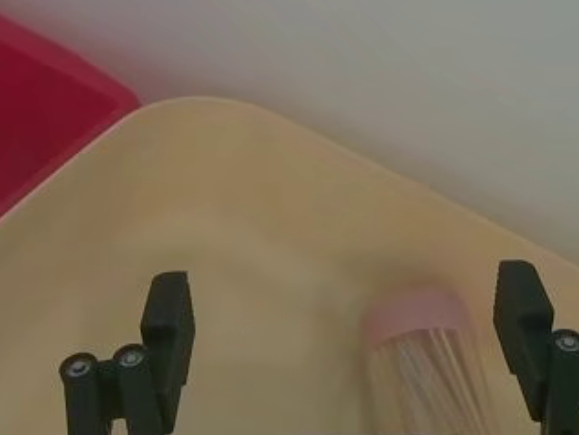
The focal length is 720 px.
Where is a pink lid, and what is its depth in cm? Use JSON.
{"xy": [419, 307], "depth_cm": 32.7}
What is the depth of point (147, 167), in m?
0.315
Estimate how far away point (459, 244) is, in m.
0.310
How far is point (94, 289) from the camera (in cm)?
31.3
